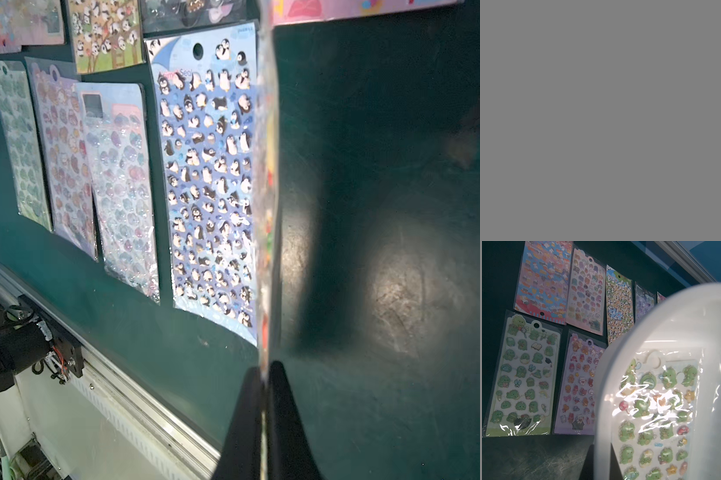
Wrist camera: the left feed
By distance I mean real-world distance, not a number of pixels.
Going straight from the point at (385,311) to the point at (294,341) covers 74 millimeters.
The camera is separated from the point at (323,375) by 220 millimeters.
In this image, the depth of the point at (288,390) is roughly 85 millimeters.
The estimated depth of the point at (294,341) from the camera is 225 millimeters.
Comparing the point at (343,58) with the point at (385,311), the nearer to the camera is the point at (343,58).
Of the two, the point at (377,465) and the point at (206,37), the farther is the point at (377,465).
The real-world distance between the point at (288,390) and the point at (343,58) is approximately 147 millimeters.
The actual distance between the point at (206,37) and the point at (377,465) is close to 302 millimeters.
